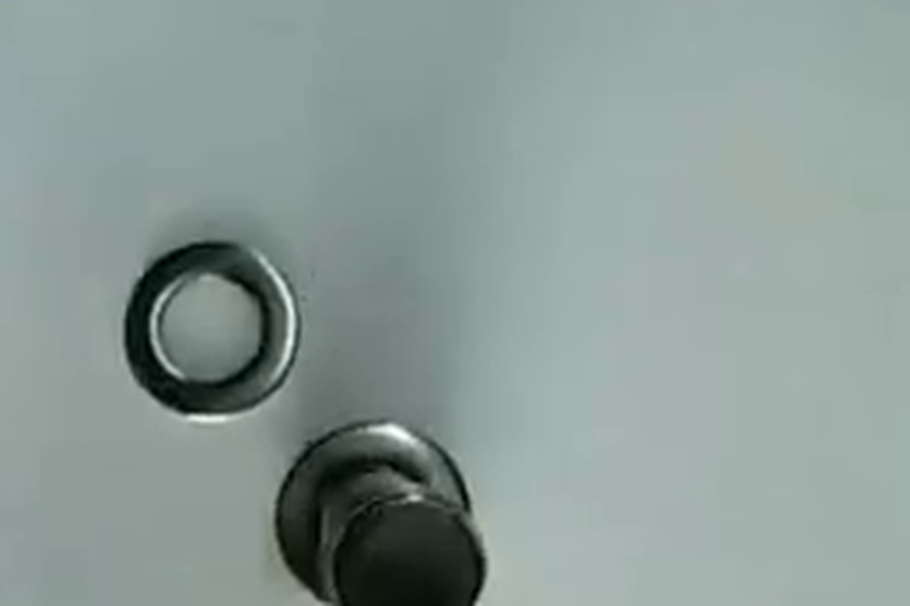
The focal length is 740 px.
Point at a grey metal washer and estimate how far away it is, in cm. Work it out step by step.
Location: (208, 401)
Opposite edges: (124, 331), (299, 331)
Apparent size = 299 - 124 = 175 px
True size: about 3.7 cm
Distance = focal length * true size / apparent size = 740 * 3.7 / 175 = 15.6 cm
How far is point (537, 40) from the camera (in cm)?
16.7
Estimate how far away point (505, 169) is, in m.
0.161
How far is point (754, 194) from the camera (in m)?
0.165
